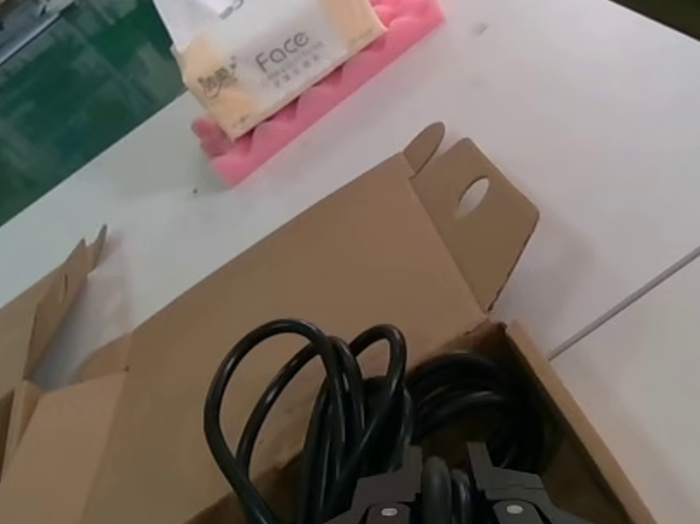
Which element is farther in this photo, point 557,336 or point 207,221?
point 207,221

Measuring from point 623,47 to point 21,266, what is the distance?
23.75 inches

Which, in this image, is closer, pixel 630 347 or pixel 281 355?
pixel 630 347

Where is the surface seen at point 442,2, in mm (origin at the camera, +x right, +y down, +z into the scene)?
(83, -234, 591)

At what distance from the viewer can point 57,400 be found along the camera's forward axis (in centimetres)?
44.2

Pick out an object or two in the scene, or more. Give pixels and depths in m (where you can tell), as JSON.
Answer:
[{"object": "cord", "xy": [335, 414]}, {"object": "tissue pack", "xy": [276, 45], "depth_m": 0.525}]

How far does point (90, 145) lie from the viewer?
345.6 cm

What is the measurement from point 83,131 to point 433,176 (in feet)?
11.836

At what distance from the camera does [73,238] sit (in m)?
0.691

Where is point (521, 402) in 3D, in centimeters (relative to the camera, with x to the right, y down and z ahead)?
(6.9, 5.6, 26.7)

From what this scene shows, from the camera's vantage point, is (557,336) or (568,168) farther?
(568,168)

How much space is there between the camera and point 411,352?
0.962 ft

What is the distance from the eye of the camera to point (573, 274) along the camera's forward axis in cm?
32.8

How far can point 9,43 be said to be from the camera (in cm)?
573.1

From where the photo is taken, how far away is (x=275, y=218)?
513mm

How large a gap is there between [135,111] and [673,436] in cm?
349.3

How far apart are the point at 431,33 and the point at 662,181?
0.967 feet

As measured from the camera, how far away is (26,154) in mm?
3917
